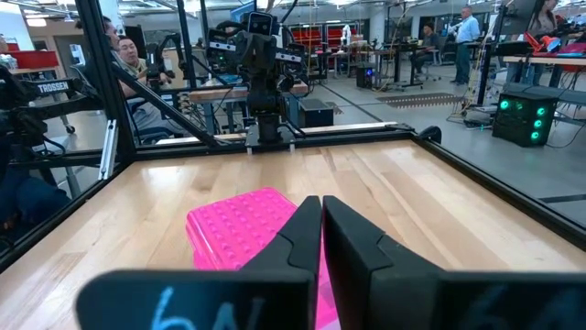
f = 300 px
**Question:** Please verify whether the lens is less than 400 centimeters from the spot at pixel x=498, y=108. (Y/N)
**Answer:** Y

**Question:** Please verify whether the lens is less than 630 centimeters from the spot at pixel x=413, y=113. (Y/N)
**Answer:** Y

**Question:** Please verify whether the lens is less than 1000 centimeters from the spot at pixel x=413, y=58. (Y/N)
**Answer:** Y

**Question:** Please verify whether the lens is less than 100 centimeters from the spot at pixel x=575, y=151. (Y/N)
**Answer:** N

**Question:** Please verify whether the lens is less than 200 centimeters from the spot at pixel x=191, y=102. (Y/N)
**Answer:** Y

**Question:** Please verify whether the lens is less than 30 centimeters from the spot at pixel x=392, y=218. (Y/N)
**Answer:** N

